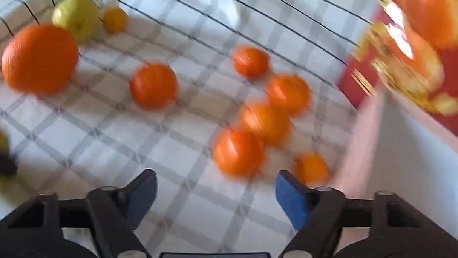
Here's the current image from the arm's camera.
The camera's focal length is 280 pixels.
**What's the actual width across the small orange mandarins at 238,152? (in m)**
Approx. 0.042m

**Please report the distance between the lens and the small orange mandarins at 238,152. (in m)**
Approx. 0.212m

